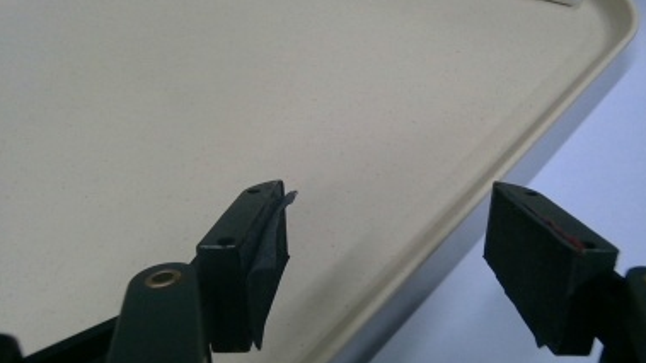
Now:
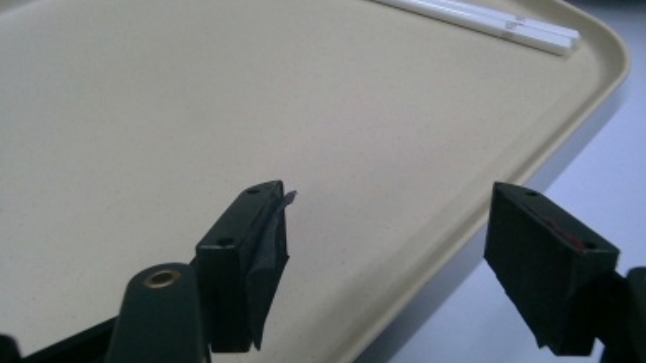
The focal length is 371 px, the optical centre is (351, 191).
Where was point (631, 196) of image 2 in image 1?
[637, 171]
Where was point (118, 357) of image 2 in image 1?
on the gripper
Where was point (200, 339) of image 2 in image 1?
on the gripper
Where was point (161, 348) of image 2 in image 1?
on the gripper
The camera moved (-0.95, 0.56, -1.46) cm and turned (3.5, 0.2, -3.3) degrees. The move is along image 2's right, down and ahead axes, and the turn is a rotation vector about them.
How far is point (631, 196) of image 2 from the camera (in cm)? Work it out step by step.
In image 1: (637, 171)
Lens distortion: small
With the camera's turn undone = (637, 171) rotated by (-3.5, -0.2, 3.3) degrees = (635, 210)
Shift in y = 210 - 196 = 14 px
Pixels from centre = 210 - 191 = 19 px
Depth = (focal length * move down - pixels from centre * move ahead) / shift = (371 * 0.56 - 19 * (-1.46)) / 14 = (207.76 - (-27.74)) / 14 = 235.5 / 14 = 16.8 cm
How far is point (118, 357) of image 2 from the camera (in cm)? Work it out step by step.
In image 1: it moves with the camera, so can't triangulate
Estimated depth: about 5.1 cm
